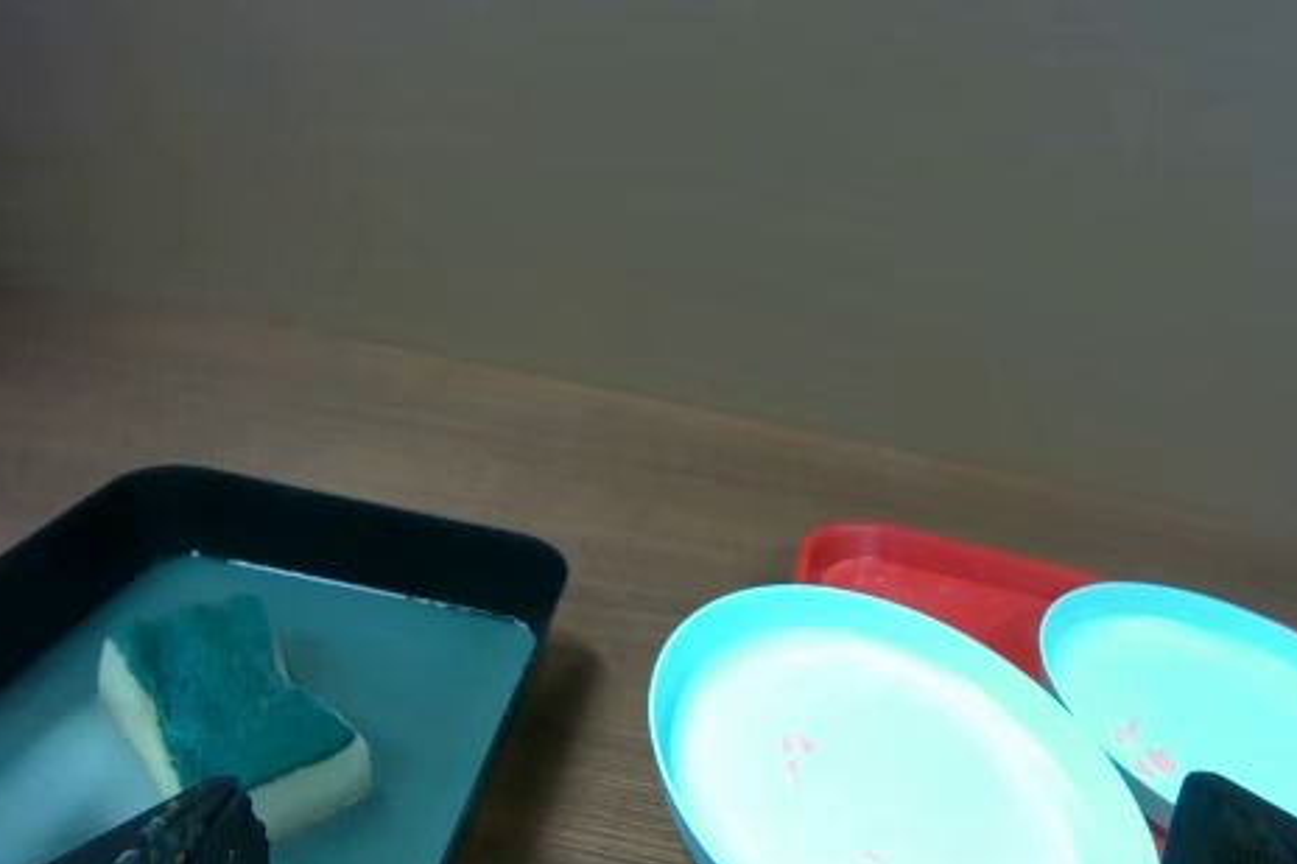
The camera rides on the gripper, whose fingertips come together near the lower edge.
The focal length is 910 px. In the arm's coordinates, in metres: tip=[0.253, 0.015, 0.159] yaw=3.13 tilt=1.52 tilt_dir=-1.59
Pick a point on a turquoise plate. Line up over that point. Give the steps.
Turquoise plate: at (1197, 686)
Spot straight below the gripper: below the image
Error right in the image ~ 0.271 m
Error up in the image ~ 0.278 m
Image right, in the arm's axes = (cos(yaw), sin(yaw)) = (cos(3.13), sin(3.13)) = (-1.000, 0.012)
Image up, in the arm's axes = (-sin(yaw), cos(yaw)) = (-0.012, -1.000)
Move = error right * image right + error up * image up = 0.271 * (-1.000, 0.012) + 0.278 * (-0.012, -1.000) = (-0.274, -0.275) m
Target = tip + move = (0.253, 0.015) + (-0.274, -0.275) = (-0.021, -0.260) m
Distance to move = sqrt((-0.274)**2 + (-0.275)**2) = 0.388 m
Lined up already (within 0.02 m)? 0.388 >= 0.02, so no
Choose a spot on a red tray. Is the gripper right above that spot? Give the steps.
Red tray: at (985, 588)
Spot straight below the gripper: below the image
Error right in the image ~ 0.176 m
Error up in the image ~ 0.336 m
Image right, in the arm's axes = (cos(yaw), sin(yaw)) = (cos(3.13), sin(3.13)) = (-1.000, 0.012)
Image up, in the arm's axes = (-sin(yaw), cos(yaw)) = (-0.012, -1.000)
Move = error right * image right + error up * image up = 0.176 * (-1.000, 0.012) + 0.336 * (-0.012, -1.000) = (-0.180, -0.334) m
Target = tip + move = (0.253, 0.015) + (-0.180, -0.334) = (0.073, -0.319) m
Distance to move = sqrt((-0.180)**2 + (-0.334)**2) = 0.379 m
Lined up (within 0.02 m)? 0.379 >= 0.02, so no
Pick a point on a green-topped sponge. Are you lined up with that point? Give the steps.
Green-topped sponge: at (216, 714)
Spot straight below the gripper: below the image
Error right in the image ~ -0.131 m
Error up in the image ~ 0.144 m
Image right, in the arm's axes = (cos(yaw), sin(yaw)) = (cos(3.13), sin(3.13)) = (-1.000, 0.012)
Image up, in the arm's axes = (-sin(yaw), cos(yaw)) = (-0.012, -1.000)
Move = error right * image right + error up * image up = -0.131 * (-1.000, 0.012) + 0.144 * (-0.012, -1.000) = (0.129, -0.146) m
Target = tip + move = (0.253, 0.015) + (0.129, -0.146) = (0.382, -0.131) m
Distance to move = sqrt(0.129**2 + (-0.146)**2) = 0.195 m
Lined up (within 0.02 m)? 0.195 >= 0.02, so no
